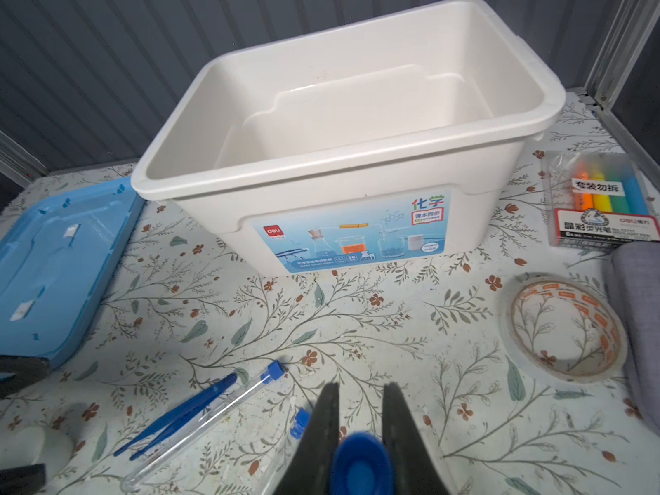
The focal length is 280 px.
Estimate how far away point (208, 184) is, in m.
0.198
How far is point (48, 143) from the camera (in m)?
0.611
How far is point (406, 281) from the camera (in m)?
0.318
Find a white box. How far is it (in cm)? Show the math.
Pixel: (349, 173)
Opposite edges: (147, 200), (565, 100)
Size in pixels = √((565 − 147)² + (200 − 100)²) = 430 px
Physical size ≈ 29.6 cm
Depth = focal length × physical size / size in pixels = 280 × 29.6 / 430 = 19.3 cm
